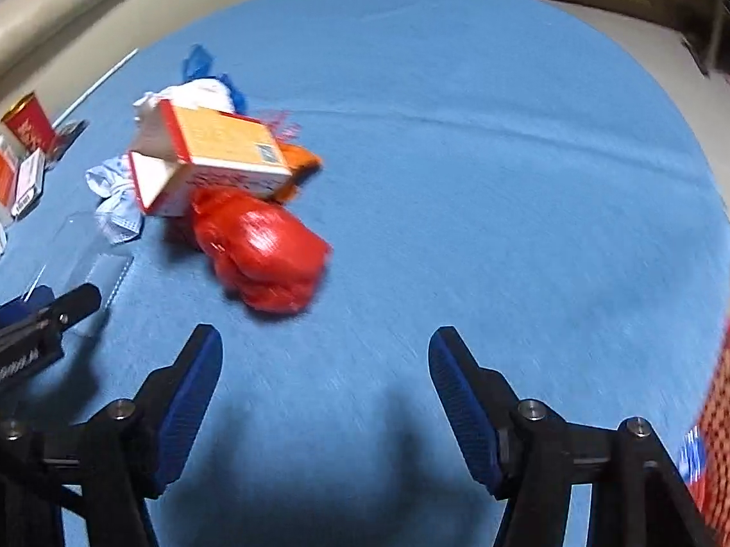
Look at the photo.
If the photo were flipped horizontally, which side would the blue cloth seen at (512,186) be on, left or right?
left

Which way should the gripper drift, left or right, to bump into the blue cloth seen at (512,186)?
right

